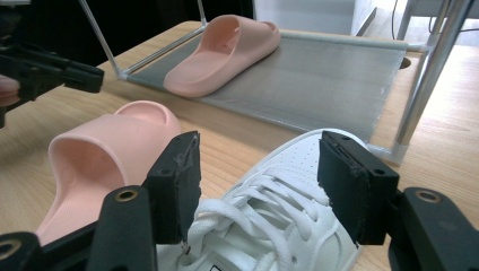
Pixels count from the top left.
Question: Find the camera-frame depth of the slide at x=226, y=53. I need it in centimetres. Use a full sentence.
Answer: The estimated depth of the slide at x=226, y=53 from the camera is 42.1cm.

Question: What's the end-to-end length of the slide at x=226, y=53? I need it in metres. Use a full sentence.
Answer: From one end to the other, the slide at x=226, y=53 is roughly 0.204m.

